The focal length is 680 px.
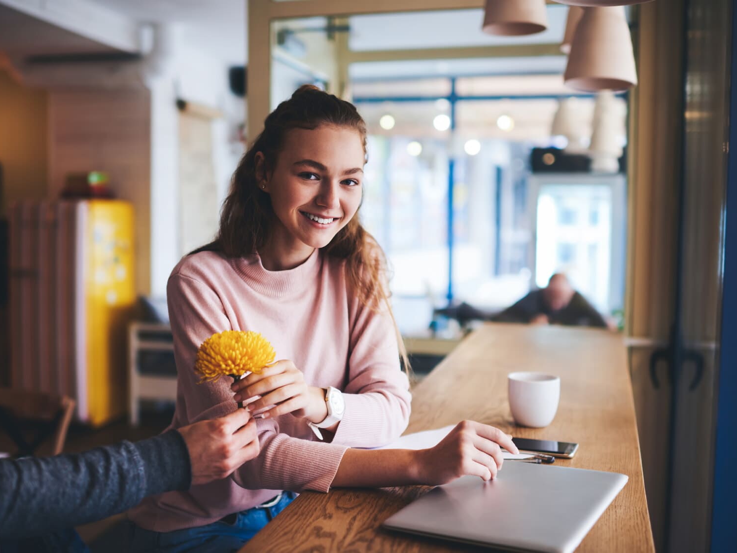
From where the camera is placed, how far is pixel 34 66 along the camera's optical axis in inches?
206

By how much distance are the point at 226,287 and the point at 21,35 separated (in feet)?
13.7

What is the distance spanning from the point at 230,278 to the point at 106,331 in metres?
4.06

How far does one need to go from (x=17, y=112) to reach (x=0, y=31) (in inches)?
66.5

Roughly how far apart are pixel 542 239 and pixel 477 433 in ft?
18.1

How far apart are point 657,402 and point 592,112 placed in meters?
2.53

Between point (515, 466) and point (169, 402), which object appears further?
point (169, 402)

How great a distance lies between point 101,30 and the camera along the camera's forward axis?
4.59 m

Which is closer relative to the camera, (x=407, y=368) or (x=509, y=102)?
(x=407, y=368)

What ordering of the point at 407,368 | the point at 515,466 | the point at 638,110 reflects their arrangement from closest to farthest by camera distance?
1. the point at 515,466
2. the point at 407,368
3. the point at 638,110

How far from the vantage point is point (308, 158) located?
1312 mm

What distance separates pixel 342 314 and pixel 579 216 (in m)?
5.41

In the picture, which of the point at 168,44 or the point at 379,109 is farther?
the point at 379,109

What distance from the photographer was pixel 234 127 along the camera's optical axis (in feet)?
21.2

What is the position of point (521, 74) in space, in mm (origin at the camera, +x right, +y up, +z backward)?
(1308, 1731, -5886)

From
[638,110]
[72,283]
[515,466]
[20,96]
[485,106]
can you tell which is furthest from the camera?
[485,106]

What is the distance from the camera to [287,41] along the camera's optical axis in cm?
291

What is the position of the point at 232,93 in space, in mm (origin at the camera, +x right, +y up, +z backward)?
(-1282, 1723, -6415)

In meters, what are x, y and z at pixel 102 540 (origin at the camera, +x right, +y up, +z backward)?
(-1.23, -1.22, -3.13)

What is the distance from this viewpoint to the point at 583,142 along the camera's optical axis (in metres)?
5.27

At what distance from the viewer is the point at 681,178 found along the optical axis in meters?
2.75

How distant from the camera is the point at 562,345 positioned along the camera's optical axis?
2558mm

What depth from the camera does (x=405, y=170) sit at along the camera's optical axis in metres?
8.81
